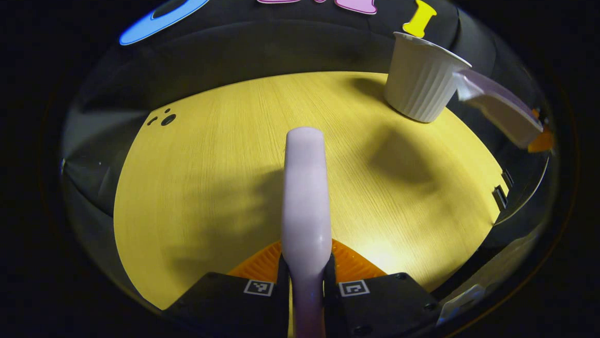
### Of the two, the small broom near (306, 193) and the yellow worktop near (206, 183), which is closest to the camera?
the small broom

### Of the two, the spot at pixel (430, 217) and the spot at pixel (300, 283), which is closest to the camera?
the spot at pixel (300, 283)

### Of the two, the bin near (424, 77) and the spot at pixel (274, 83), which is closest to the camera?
the bin near (424, 77)

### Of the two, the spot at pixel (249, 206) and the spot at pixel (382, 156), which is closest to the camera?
the spot at pixel (249, 206)

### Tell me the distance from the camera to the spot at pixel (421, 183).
23.9 cm

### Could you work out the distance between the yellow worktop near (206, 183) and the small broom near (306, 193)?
19.4 cm

